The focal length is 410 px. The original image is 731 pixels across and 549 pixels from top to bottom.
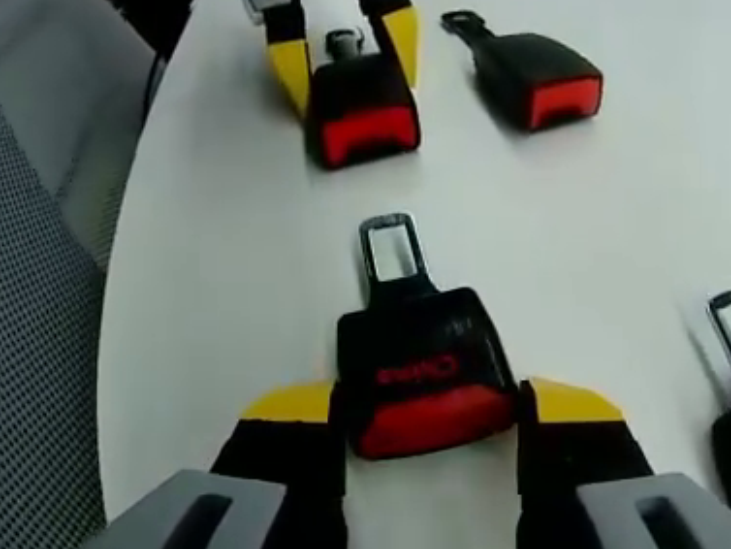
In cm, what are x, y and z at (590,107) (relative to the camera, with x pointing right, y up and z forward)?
(12.7, 9.2, 19.4)

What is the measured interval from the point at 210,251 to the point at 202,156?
8.3 cm

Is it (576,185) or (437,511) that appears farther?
(576,185)

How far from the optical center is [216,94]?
0.288 meters

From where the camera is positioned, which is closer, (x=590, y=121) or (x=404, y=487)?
(x=404, y=487)

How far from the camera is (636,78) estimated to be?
226 millimetres

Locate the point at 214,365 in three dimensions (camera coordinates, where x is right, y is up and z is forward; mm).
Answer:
(-63, -39, 161)

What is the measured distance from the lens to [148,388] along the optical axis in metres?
0.158

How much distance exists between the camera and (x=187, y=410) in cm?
15.1

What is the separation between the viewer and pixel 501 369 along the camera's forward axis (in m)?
0.119

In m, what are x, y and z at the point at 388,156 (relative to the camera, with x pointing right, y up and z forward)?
(0.012, 0.063, 0.212)

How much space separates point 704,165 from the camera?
173 millimetres

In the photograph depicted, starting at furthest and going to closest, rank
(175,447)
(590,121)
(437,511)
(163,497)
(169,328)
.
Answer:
(590,121) → (169,328) → (175,447) → (437,511) → (163,497)

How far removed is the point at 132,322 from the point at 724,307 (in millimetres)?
266

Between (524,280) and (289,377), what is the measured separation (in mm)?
101

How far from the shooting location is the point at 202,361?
163 mm

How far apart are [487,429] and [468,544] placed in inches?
1.65

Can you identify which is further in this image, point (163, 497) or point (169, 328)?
point (169, 328)

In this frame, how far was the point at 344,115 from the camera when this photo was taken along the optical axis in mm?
191

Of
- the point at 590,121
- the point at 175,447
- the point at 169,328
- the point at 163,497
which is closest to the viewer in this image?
the point at 163,497

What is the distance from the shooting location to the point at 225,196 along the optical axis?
0.216m

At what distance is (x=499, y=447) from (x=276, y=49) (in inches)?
8.79

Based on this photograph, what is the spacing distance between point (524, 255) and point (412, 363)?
7.6 centimetres
